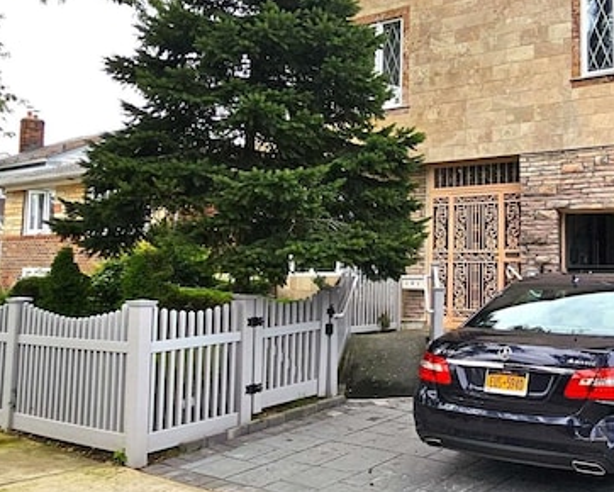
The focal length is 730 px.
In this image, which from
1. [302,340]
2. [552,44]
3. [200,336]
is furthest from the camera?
[552,44]

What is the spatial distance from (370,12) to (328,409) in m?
8.54

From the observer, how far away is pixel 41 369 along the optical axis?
7.14 meters

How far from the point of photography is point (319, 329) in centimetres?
839

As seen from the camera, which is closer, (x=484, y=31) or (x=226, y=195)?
(x=226, y=195)

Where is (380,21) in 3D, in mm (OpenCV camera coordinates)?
(1416, -4315, 13816)

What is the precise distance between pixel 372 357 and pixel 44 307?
394 centimetres

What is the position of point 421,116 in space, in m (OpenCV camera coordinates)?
(2.06, -2.34, 13.09)

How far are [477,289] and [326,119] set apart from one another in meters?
5.50

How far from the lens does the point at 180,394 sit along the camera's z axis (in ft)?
21.6

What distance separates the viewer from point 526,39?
39.3ft

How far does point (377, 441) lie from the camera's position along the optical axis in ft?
22.8

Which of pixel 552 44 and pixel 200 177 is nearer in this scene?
pixel 200 177

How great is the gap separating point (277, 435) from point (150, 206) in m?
2.69

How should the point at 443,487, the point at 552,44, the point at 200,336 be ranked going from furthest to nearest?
1. the point at 552,44
2. the point at 200,336
3. the point at 443,487

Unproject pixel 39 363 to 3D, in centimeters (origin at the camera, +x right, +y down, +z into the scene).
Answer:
(-259, 114, 717)

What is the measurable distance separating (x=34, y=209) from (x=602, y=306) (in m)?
22.5

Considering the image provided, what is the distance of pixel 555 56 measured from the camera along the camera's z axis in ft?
38.3

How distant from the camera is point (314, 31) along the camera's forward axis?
7670 millimetres

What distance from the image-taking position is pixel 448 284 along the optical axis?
12728mm

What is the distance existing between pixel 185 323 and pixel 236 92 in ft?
8.19

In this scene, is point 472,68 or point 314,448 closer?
point 314,448

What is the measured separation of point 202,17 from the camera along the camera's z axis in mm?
7850
